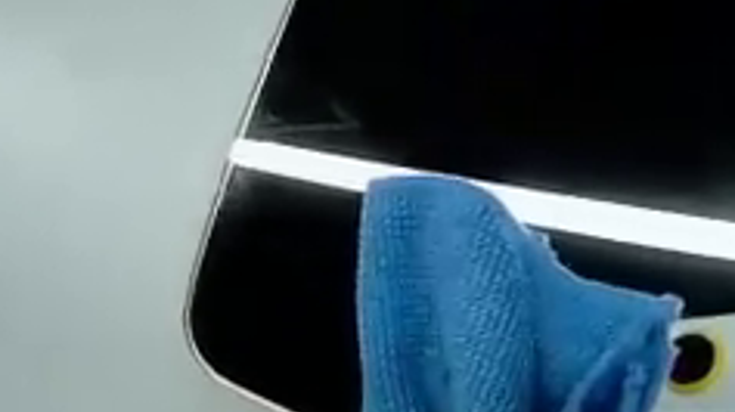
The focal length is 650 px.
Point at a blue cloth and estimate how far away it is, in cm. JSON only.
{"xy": [497, 351], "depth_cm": 10.6}
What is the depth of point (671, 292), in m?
0.127
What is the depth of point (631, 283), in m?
0.130
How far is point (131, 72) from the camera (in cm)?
21.4
